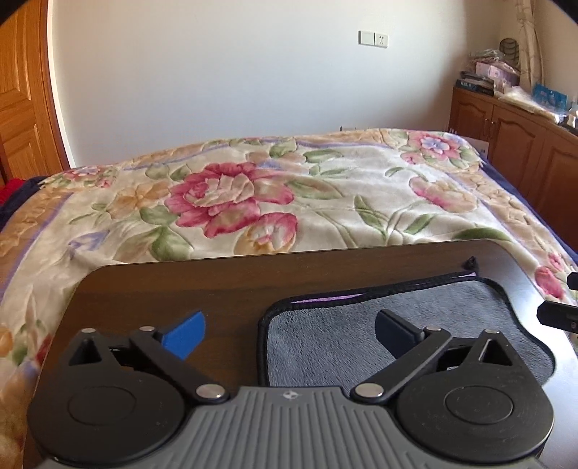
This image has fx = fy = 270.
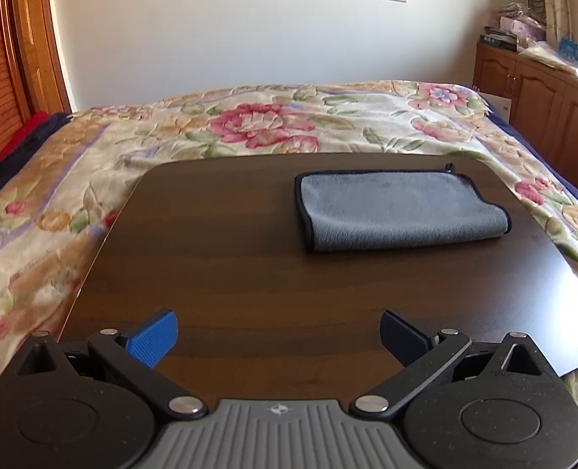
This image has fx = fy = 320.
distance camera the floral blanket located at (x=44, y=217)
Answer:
43.7 centimetres.
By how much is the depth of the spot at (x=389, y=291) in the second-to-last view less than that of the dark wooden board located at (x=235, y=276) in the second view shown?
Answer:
5.5 centimetres.
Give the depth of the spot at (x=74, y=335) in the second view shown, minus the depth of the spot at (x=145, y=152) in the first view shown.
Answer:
-106.4 centimetres.
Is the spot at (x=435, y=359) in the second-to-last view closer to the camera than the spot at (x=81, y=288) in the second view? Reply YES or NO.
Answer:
YES.
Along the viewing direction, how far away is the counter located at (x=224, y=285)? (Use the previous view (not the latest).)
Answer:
30.0 centimetres.
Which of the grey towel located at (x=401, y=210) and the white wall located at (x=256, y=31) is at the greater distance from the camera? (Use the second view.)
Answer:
The white wall.
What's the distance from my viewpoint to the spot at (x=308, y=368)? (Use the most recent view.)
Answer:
24.8 centimetres.
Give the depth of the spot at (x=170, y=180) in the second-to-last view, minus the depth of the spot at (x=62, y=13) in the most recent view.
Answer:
-54.5 centimetres.
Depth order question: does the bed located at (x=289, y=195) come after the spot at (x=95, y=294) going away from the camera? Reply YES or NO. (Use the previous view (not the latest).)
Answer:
YES.
